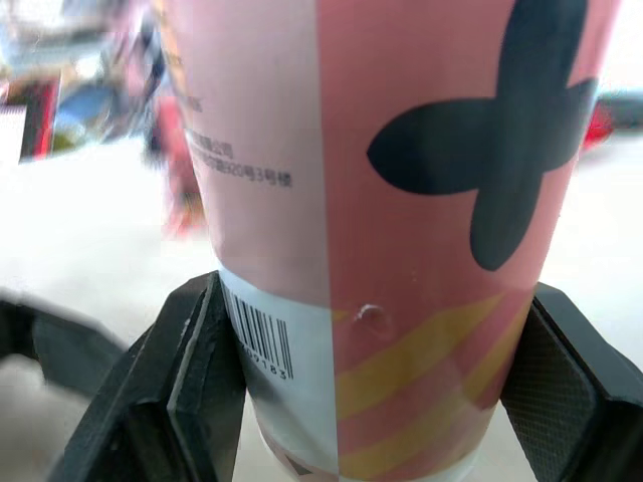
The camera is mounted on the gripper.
nearest pick (point <170, 228>, point <285, 448>)	Point <285, 448>.
